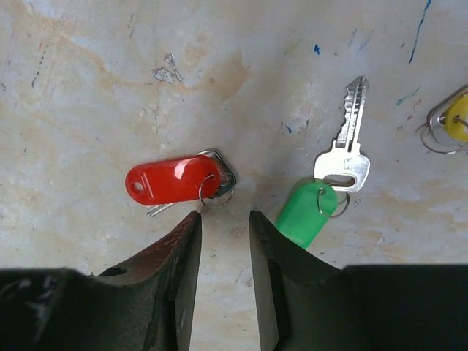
**Question:** If a cover slid in from the right edge of the image, would the green key at pixel (300,222) be hidden after or before the yellow key at pixel (455,128)? Format: JSON
**Answer:** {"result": "after"}

**Question:** If the yellow key at pixel (455,128) and the green key at pixel (300,222) swapped places, which way would the green key at pixel (300,222) have to move across the image, left or right? Format: JSON
**Answer:** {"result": "right"}

